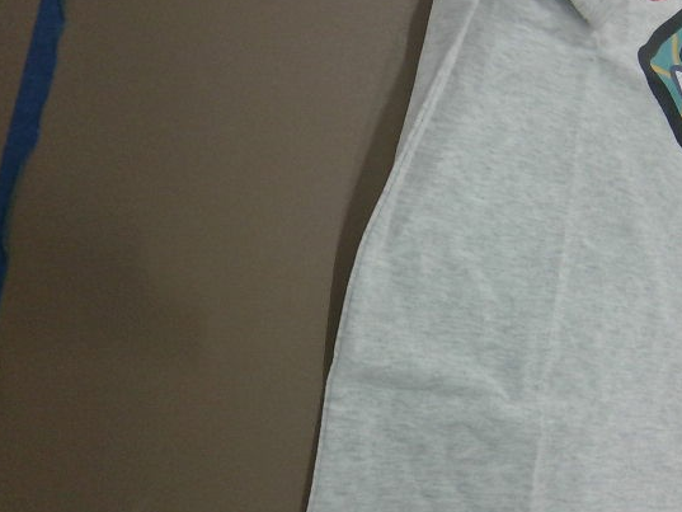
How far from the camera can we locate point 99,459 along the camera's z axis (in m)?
0.218

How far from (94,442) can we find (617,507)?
26.4cm

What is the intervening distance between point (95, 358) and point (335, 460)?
0.350ft

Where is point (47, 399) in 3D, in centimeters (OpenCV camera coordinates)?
(-10.5, 5.1, 21.2)

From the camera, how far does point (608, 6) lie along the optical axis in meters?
0.307

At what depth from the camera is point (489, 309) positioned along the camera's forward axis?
11.30 inches

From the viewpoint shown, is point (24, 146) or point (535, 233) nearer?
point (24, 146)

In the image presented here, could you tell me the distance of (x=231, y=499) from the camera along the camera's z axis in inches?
9.28

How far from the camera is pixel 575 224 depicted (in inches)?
12.28

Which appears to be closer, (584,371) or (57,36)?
(57,36)

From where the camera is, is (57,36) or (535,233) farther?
(535,233)

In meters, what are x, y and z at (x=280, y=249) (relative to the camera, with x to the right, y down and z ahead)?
(-0.026, -0.003, 0.248)

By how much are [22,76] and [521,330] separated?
0.243m

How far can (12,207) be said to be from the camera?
210 mm

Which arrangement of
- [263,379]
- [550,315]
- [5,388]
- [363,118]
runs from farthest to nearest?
[550,315], [363,118], [263,379], [5,388]

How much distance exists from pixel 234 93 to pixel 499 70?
0.138m

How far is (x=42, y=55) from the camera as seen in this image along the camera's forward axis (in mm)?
216

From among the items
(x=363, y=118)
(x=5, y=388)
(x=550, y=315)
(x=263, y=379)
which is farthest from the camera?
(x=550, y=315)

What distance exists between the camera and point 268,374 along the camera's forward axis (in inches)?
9.60

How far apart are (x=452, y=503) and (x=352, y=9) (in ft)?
0.759

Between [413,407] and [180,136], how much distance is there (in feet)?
0.507

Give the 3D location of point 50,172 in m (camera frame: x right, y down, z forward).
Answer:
(-0.106, -0.031, 0.216)

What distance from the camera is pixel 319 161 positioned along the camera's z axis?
258 millimetres
